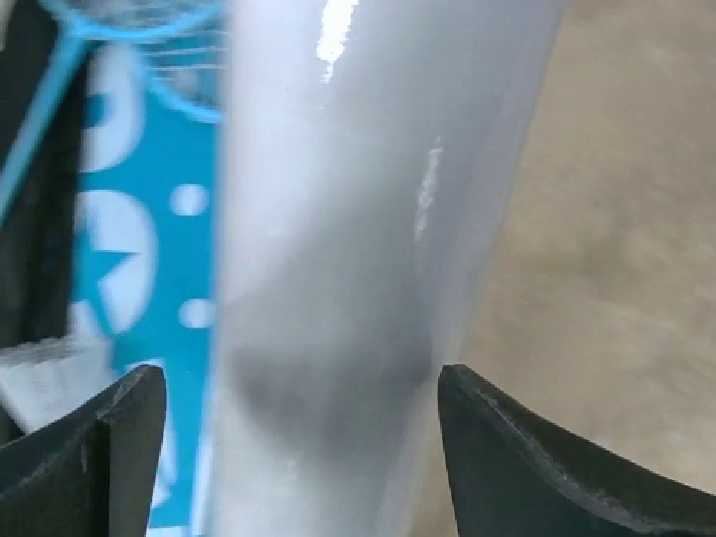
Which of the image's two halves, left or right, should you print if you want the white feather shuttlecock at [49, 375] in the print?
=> left
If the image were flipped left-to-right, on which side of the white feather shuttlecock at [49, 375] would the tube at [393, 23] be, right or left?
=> left
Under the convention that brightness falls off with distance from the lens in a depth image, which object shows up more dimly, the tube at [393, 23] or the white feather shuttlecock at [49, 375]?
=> the white feather shuttlecock
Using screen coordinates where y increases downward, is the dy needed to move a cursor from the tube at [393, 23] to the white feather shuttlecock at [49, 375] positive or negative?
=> positive
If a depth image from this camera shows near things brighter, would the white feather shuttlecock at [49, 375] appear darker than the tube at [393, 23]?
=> yes
